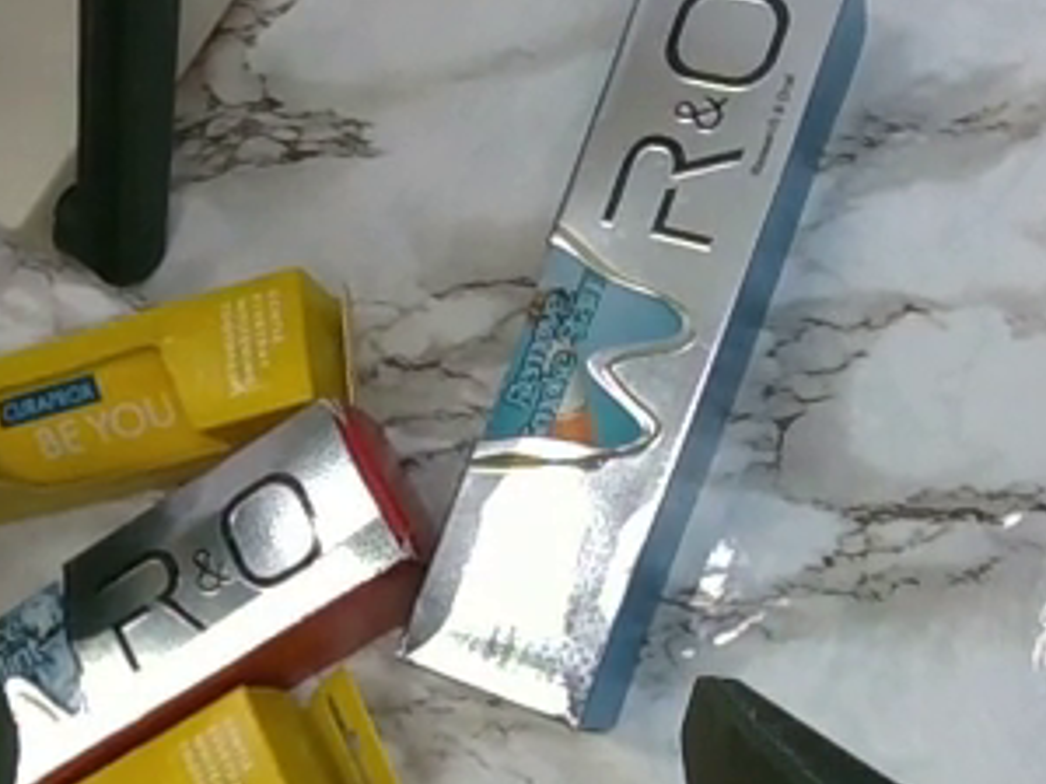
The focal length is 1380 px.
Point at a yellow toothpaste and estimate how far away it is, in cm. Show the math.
Pixel: (127, 404)
Edge pixels: (59, 340), (106, 498)
Size in the image = √((106 - 59)² + (498 - 340)²) = 165 px
True size ≈ 4.5 cm
Distance = focal length × true size / size in the image = 1380 × 4.5 / 165 = 37.6 cm
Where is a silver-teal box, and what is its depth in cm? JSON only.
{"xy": [725, 85], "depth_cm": 30.8}
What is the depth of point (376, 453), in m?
0.335
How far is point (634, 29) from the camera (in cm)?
31.8
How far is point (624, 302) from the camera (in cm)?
31.0
